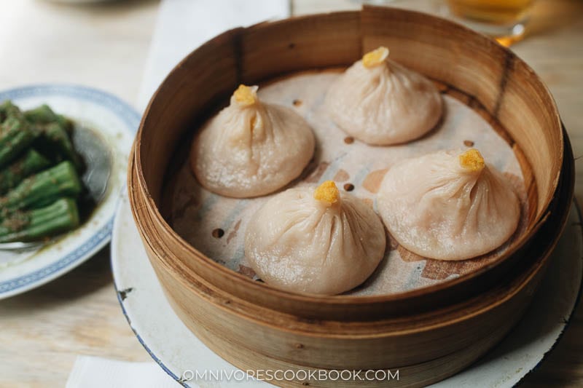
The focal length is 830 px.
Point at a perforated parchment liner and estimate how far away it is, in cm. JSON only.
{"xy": [348, 173], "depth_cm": 41.4}
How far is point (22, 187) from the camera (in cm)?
46.7
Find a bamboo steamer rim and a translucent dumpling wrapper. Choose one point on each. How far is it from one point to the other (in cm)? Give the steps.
Bamboo steamer rim: pixel (342, 300), depth ≈ 30.7 cm
Translucent dumpling wrapper: pixel (315, 240), depth ≈ 36.2 cm
Offset in the image plane ≈ 2.1 cm
Depth offset = 36.2 - 30.7 = 5.5 cm
Distance = √(offset in the image plane² + depth offset²) = √(2.1² + 5.5²) = 5.9 cm
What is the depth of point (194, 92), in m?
0.43
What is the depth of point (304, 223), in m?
0.36
